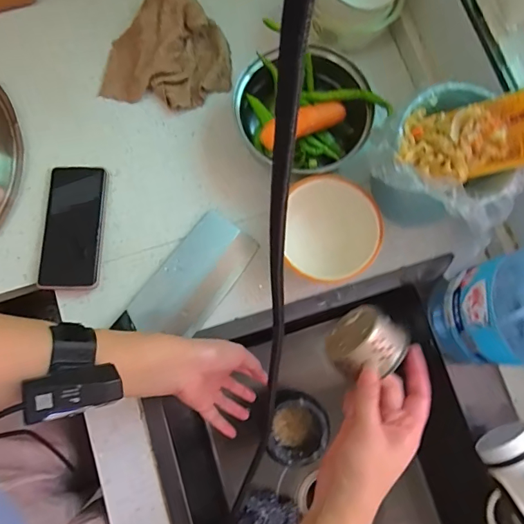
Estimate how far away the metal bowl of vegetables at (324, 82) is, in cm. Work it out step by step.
Edges: (233, 109), (375, 109)
Real span ≈ 18.7 cm
Span in pixels = 375 - 233 = 142 px
Focal length ≈ 430 px
Depth = focal length × real span / span in pixels = 430 × 18.7 / 142 = 56.6 cm
